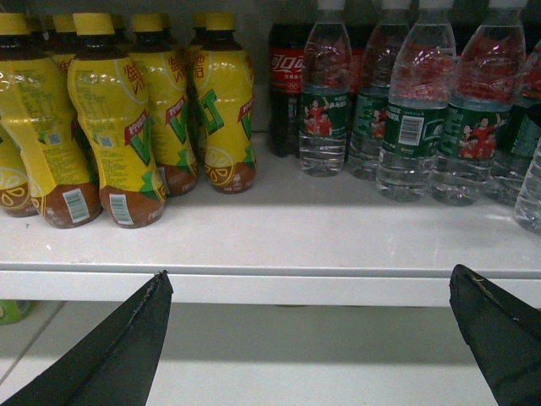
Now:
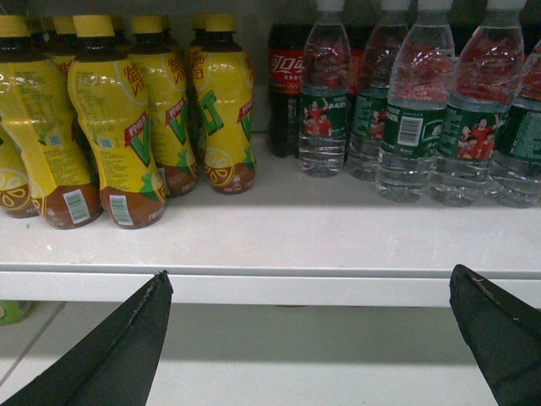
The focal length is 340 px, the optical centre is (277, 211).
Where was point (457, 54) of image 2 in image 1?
[459, 53]
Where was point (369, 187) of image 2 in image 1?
[370, 186]
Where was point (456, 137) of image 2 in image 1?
[457, 136]
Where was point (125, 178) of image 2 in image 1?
[125, 177]
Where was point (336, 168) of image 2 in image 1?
[337, 168]
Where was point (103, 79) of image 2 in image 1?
[103, 77]
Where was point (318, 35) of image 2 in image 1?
[318, 34]
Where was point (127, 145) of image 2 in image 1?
[127, 143]
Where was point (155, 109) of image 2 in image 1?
[155, 108]
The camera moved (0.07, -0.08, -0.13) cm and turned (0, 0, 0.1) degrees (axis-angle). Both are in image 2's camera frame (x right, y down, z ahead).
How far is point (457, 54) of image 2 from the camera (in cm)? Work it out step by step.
Match in image 1: (459, 53)
Lens distortion: small
Without the rotation = (459, 53) rotated by (0, 0, -0.1) degrees = (459, 53)
Parallax in x = 459 - 457 = 2 px, too small to triangulate
Depth ~ 35.9 cm
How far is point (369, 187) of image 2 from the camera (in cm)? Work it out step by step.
Match in image 1: (370, 186)
Lens distortion: small
Without the rotation = (370, 186) rotated by (0, 0, -0.1) degrees = (370, 186)
Parallax in x = 370 - 369 = 1 px, too small to triangulate
Depth ~ 45.9 cm
